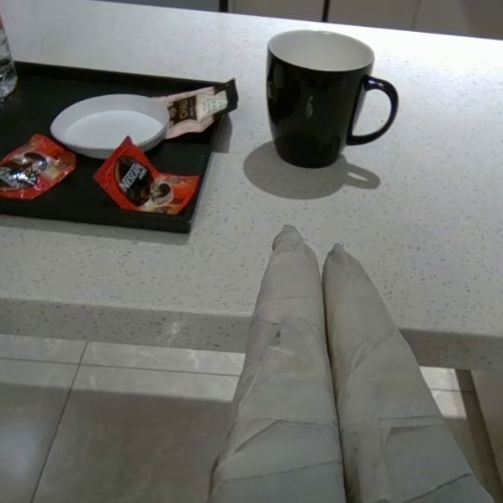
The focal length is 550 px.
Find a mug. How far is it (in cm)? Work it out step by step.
Pixel: (314, 72)
Endpoints: (332, 33), (332, 163)
Apparent span = 163 - 33 = 130 px
True span: about 10.2 cm
Distance = focal length * true span / apparent span = 550 * 10.2 / 130 = 43.2 cm
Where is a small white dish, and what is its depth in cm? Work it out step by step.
Pixel: (108, 119)
Endpoints: (54, 137), (167, 113)
Apparent span = sqrt((167 - 54)^2 + (137 - 113)^2) = 116 px
True span: about 9.5 cm
Distance = focal length * true span / apparent span = 550 * 9.5 / 116 = 45.0 cm
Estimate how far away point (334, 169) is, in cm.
45.8
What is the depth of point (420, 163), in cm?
47.8
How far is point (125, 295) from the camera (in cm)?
34.1
